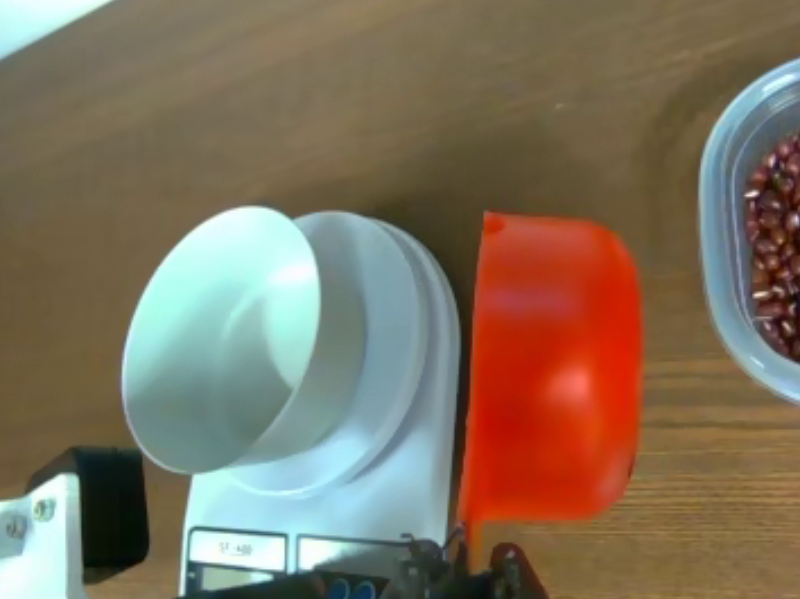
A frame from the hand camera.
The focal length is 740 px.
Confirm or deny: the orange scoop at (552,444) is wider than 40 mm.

nope

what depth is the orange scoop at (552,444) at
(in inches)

~3.8 in

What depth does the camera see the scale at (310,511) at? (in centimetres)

~34.3 cm

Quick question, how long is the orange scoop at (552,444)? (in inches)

~1.7 in

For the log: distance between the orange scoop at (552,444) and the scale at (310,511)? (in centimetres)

~27.2 cm

